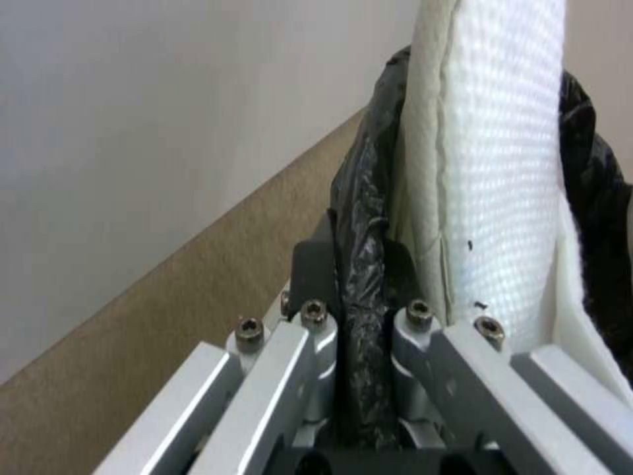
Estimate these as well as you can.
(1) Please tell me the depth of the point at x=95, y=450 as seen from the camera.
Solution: ~33.7 cm
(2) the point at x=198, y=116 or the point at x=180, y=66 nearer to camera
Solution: the point at x=180, y=66
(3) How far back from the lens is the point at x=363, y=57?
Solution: ~60.9 cm
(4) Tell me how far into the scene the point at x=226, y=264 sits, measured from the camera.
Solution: ~48.0 cm
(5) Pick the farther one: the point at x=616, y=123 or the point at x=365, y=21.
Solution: the point at x=616, y=123
